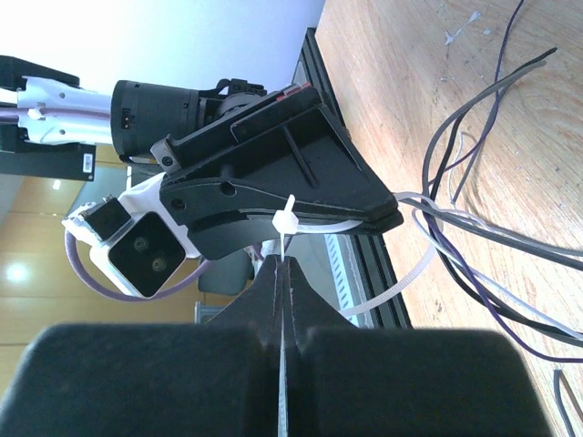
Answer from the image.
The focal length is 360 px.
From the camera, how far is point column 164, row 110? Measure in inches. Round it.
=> 10
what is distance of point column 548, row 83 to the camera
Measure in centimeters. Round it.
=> 22
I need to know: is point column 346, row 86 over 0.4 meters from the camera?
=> yes
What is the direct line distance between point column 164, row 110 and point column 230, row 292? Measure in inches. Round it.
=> 67
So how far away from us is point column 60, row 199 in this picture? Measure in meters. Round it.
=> 3.13
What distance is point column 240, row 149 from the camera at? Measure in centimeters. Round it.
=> 18
